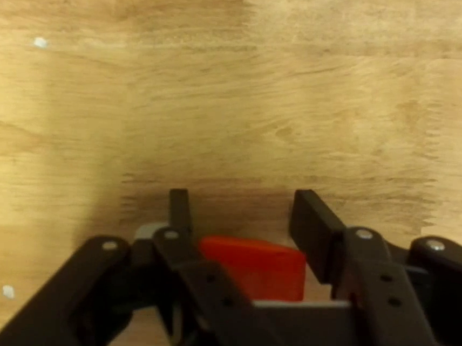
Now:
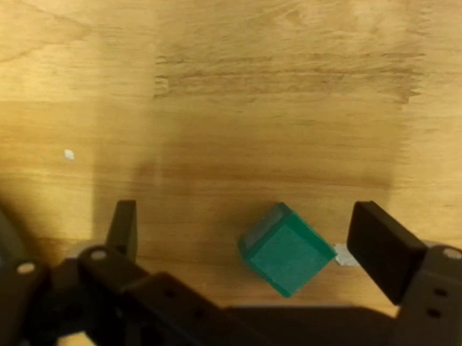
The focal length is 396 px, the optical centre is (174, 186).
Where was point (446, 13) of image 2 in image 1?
[455, 136]
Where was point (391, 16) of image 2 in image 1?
[395, 137]
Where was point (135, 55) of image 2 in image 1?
[97, 171]
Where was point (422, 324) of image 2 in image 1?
on the gripper
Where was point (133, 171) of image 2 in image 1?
hidden
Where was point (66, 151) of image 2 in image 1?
[5, 288]
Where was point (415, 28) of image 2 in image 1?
[423, 151]
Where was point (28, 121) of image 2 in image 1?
out of view
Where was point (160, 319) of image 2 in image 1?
on the gripper
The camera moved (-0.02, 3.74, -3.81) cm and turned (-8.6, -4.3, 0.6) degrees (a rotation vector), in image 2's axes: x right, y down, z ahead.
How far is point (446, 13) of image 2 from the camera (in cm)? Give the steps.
Same point in image 1: (455, 136)
Lens distortion: small
Corrected for the turn = (455, 136) rotated by (8.6, 4.3, -0.6) degrees = (512, 65)
Shift in x = 512 − 446 = 66 px
Pixels from centre = 512 − 174 = 338 px
Depth = (focal length × move right − pixels from centre × move ahead) / shift = (396 × (-0.02) − 338 × (-3.81)) / 66 = (-7.92 − (-1287.78)) / 66 = 1279.86 / 66 = 19.4 cm
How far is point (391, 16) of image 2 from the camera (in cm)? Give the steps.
Same point in image 1: (395, 137)
Lens distortion: small
Corrected for the turn = (395, 137) rotated by (8.6, 4.3, -0.6) degrees = (443, 68)
Shift in x = 443 − 391 = 52 px
Pixels from centre = 443 − 174 = 269 px
Depth = (focal length × move right − pixels from centre × move ahead) / shift = (396 × (-0.02) − 269 × (-3.81)) / 52 = (-7.92 − (-1024.89)) / 52 = 1016.97 / 52 = 19.6 cm
